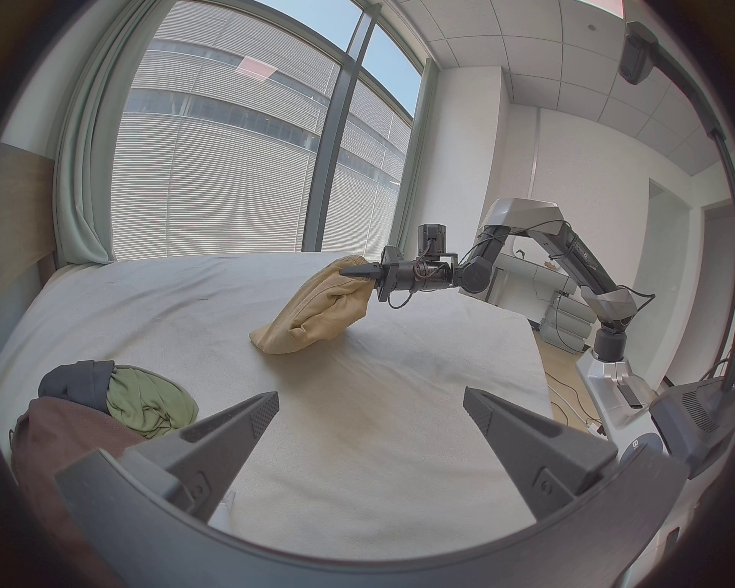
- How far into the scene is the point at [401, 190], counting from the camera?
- 76.8 inches
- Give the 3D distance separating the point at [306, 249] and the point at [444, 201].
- 58.2 inches
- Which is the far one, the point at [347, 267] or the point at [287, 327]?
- the point at [347, 267]
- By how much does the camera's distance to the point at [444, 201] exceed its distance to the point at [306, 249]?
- 14.2 inches
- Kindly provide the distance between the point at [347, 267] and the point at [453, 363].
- 13.3 inches
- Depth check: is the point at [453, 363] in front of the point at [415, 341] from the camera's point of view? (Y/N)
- Y
